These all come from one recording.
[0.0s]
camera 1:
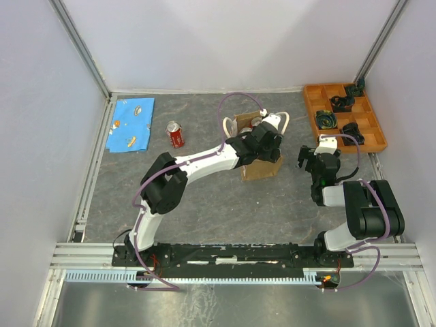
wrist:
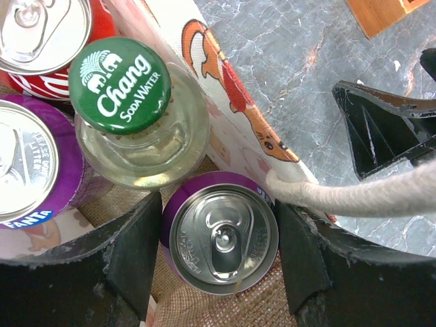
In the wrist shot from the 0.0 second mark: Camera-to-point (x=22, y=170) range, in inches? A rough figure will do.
5 inches

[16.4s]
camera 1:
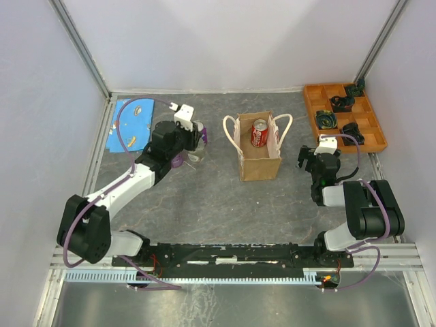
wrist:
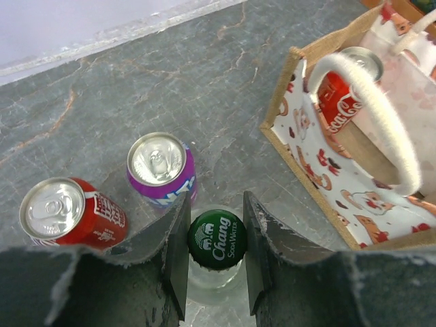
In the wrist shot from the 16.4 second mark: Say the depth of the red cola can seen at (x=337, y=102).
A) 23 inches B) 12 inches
B)

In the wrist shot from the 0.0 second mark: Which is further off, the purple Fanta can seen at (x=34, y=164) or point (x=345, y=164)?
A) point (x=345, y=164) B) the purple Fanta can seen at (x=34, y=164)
A)

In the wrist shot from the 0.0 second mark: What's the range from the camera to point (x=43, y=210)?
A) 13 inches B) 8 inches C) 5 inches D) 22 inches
C)

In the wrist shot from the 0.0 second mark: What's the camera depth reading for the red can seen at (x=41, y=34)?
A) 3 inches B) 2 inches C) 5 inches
C)

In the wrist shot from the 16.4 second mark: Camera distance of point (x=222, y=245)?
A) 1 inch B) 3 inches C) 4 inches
C)

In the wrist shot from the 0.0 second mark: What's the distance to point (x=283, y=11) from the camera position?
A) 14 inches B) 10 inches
B)

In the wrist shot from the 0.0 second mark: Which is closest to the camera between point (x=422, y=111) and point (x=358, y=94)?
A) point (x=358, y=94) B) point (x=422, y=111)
B)

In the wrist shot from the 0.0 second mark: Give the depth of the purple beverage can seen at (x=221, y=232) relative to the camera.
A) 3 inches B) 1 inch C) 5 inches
C)

